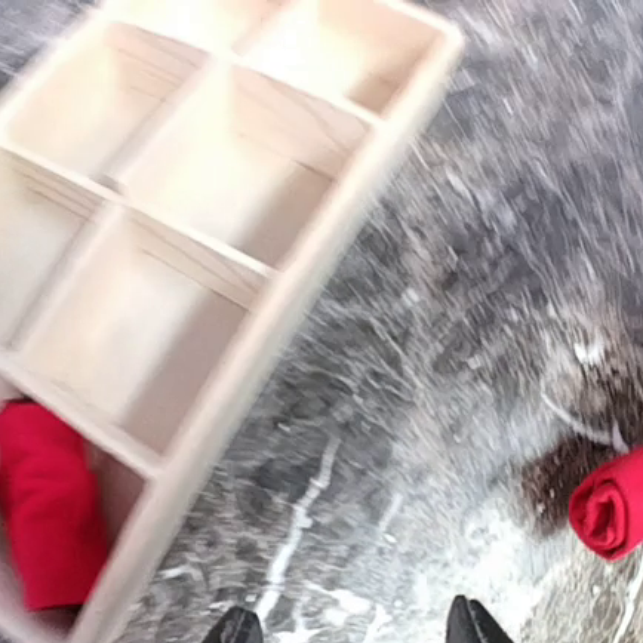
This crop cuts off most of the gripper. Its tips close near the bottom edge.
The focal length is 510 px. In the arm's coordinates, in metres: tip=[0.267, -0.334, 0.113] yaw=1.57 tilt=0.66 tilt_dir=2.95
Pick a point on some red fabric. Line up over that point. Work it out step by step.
Red fabric: pixel (48, 489)
Going straight down, the gripper lands at: (311, 547)
Error right in the picture ≈ -0.096 m
Error up in the picture ≈ 0.022 m
Picture right, in the arm's axes = (cos(yaw), sin(yaw)) = (cos(1.57), sin(1.57)) = (0.001, 1.000)
Picture up, in the arm's axes = (-sin(yaw), cos(yaw)) = (-1.000, 0.001)
Move = error right × picture right + error up × picture up = -0.096 × (0.001, 1.000) + 0.022 × (-1.000, 0.001) = (-0.022, -0.096) m
Goal = tip + move = (0.267, -0.334) + (-0.022, -0.096) = (0.245, -0.430) m
Distance to move = √((-0.022)² + (-0.096)²) = 0.098 m
Lined up already (within 0.02 m)? 0.098 ≥ 0.02, so no
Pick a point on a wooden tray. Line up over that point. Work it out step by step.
Wooden tray: pixel (145, 214)
Going straight down, the gripper lands at: (311, 547)
Error right in the picture ≈ -0.067 m
Error up in the picture ≈ 0.127 m
Picture right, in the arm's axes = (cos(yaw), sin(yaw)) = (cos(1.57), sin(1.57)) = (0.001, 1.000)
Picture up, in the arm's axes = (-sin(yaw), cos(yaw)) = (-1.000, 0.001)
Move = error right × picture right + error up × picture up = -0.067 × (0.001, 1.000) + 0.127 × (-1.000, 0.001) = (-0.127, -0.067) m
Goal = tip + move = (0.267, -0.334) + (-0.127, -0.067) = (0.140, -0.401) m
Distance to move = √((-0.127)² + (-0.067)²) = 0.144 m
Lined up already (within 0.02 m)? 0.144 ≥ 0.02, so no
